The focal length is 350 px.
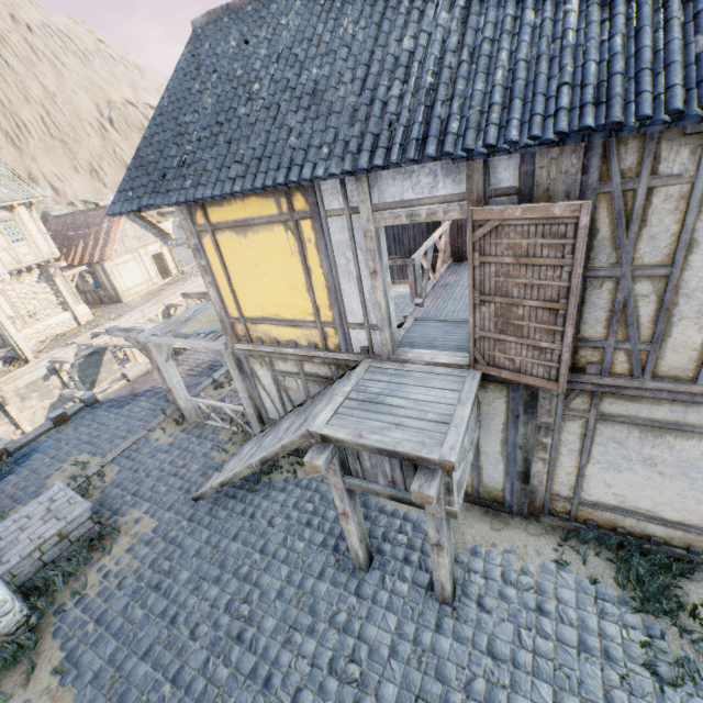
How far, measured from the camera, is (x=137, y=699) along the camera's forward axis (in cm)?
493

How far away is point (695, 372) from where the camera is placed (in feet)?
13.0

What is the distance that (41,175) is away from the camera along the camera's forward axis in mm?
55812

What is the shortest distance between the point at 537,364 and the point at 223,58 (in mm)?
7346

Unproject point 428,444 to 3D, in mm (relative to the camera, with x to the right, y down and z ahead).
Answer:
(884, 1059, 4012)

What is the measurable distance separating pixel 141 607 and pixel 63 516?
2726 mm

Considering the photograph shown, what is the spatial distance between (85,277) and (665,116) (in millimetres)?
27886

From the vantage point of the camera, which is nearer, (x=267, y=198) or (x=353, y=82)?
(x=353, y=82)

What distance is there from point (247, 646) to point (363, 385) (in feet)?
14.0

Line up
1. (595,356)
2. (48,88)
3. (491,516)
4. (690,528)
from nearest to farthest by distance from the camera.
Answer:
(595,356)
(690,528)
(491,516)
(48,88)

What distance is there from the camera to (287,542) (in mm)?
6602

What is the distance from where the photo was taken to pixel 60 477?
9398mm

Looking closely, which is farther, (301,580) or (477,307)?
(301,580)

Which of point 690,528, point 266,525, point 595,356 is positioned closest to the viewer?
point 595,356

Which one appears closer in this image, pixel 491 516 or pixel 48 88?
pixel 491 516

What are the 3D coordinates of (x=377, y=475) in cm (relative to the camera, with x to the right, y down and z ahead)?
(33, 159, 451)

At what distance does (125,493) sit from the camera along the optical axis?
8438 millimetres

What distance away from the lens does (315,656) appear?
4.99 m

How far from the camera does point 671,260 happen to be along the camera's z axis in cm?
356

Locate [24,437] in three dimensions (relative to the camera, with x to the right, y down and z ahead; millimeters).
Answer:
(-10357, 2733, 11141)

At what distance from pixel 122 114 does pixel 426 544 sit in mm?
90483

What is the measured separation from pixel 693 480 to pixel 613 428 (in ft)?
3.82

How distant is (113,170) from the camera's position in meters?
60.8
